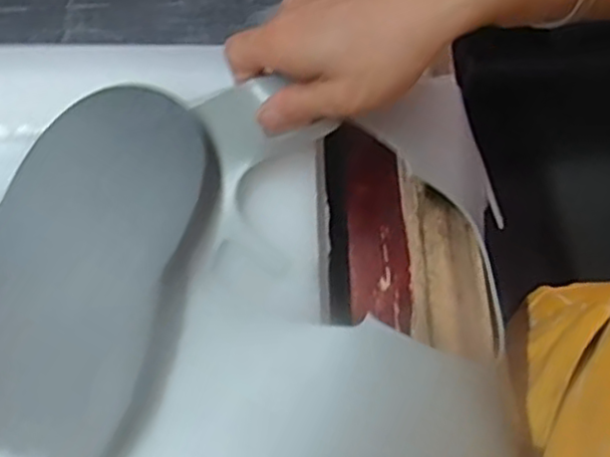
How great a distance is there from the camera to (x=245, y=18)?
0.467 m

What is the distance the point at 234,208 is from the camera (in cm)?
36.2

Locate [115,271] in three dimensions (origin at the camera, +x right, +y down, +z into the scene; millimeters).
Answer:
(-95, 21, 341)

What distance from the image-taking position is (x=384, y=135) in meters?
0.361

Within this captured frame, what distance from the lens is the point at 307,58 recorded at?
0.313 m

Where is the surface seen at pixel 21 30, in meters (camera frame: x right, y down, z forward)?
(-0.195, -0.136, 0.452)

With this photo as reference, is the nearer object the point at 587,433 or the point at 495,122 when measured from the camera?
the point at 587,433

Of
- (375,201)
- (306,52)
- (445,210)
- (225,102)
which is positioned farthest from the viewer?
(375,201)

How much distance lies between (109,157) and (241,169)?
0.070m

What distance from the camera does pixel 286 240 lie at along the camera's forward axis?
360 mm

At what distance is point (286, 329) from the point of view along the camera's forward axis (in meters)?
0.342

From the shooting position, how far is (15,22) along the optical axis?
45.4 centimetres

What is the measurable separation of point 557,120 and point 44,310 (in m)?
1.306

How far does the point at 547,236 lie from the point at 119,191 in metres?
1.366

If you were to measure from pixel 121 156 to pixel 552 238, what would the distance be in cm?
136.8

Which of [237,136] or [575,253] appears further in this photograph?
[575,253]

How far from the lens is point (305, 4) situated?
31.5 cm

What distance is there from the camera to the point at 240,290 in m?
0.350

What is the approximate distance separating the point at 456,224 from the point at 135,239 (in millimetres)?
182

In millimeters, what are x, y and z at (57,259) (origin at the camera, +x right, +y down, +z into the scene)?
(-122, 15, 335)

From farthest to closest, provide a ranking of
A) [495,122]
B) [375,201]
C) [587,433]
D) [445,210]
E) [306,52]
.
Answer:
[495,122] → [375,201] → [445,210] → [306,52] → [587,433]

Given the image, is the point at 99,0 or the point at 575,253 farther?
the point at 575,253

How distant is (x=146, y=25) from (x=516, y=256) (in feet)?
4.212
